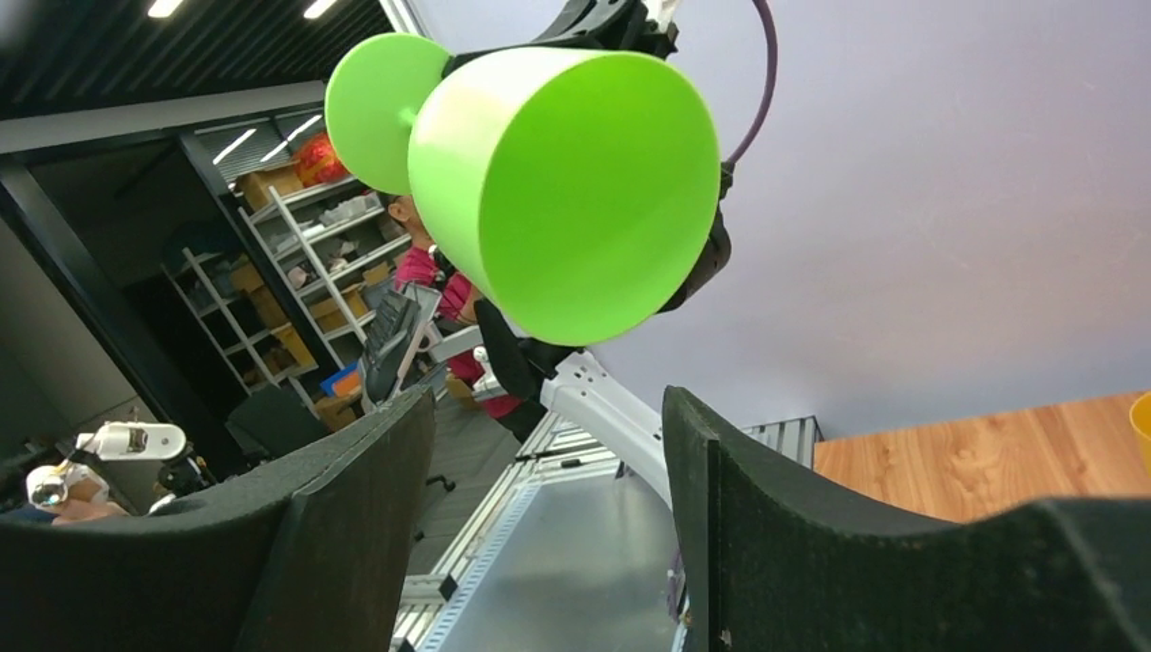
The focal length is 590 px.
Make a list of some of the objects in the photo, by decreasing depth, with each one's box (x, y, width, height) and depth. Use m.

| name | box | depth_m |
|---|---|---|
| cardboard box | [271, 325, 45, 42] | 4.317 |
| cardboard box | [247, 287, 42, 43] | 4.258 |
| cardboard box | [309, 284, 60, 49] | 4.250 |
| red lantern | [293, 132, 56, 55] | 4.173 |
| cardboard box | [231, 262, 34, 30] | 4.173 |
| metal shelving rack | [164, 249, 152, 161] | 4.111 |
| metal shelving rack | [244, 177, 166, 188] | 4.017 |
| cardboard box | [236, 163, 68, 48] | 4.001 |
| black office chair | [227, 386, 103, 73] | 2.914 |

